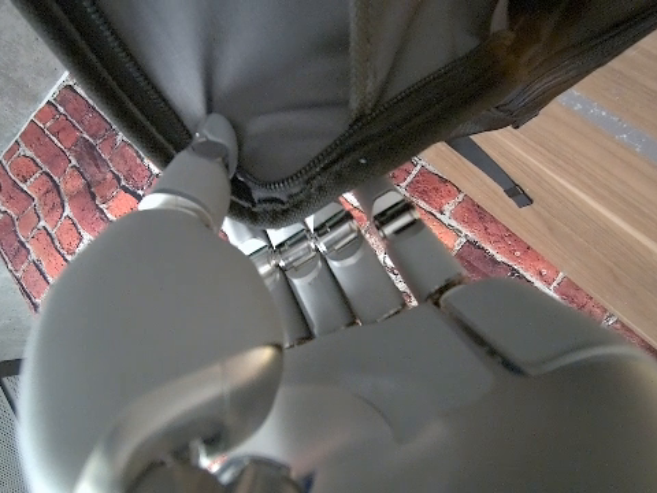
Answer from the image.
Question: Where along the depth axis is the surface at (x=472, y=192), counting from the camera, in metres? A rough figure will do.
Answer: The surface at (x=472, y=192) is at a depth of 0.56 m.

Question: Compared with the surface at (x=586, y=300), is the surface at (x=591, y=215) closer to the camera?
Answer: Yes.

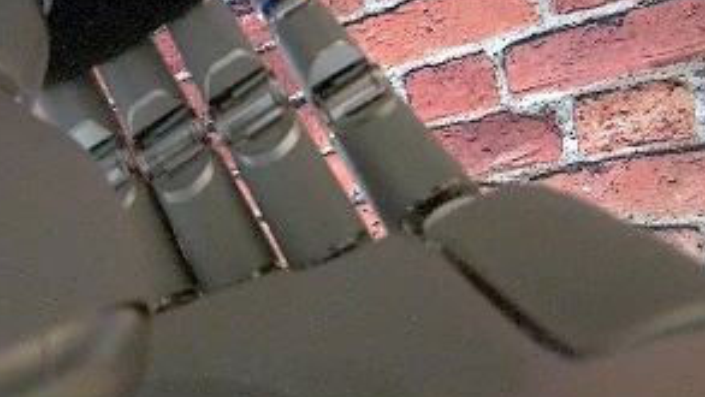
Question: Where along the depth axis is the surface at (x=501, y=70), counting from the camera, in metres? A rough figure will do.
Answer: The surface at (x=501, y=70) is at a depth of 0.60 m.

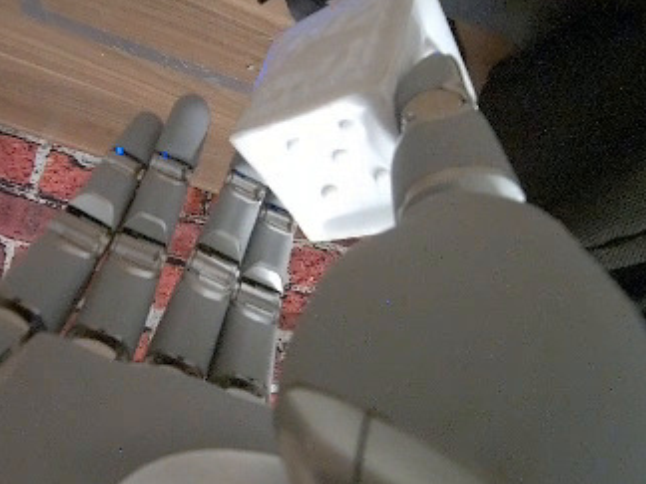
Question: Where along the depth axis is the surface at (x=495, y=64), counting from the camera, in metres? A rough figure will do.
Answer: The surface at (x=495, y=64) is at a depth of 0.34 m.

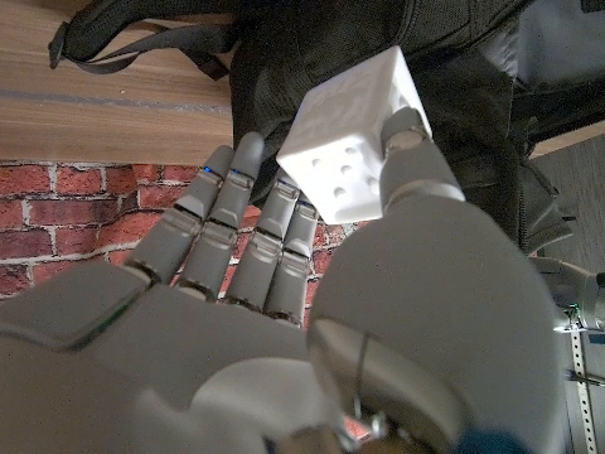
Question: Where along the depth axis is the surface at (x=420, y=35), counting from the camera, in metres? A rough figure will do.
Answer: The surface at (x=420, y=35) is at a depth of 0.20 m.

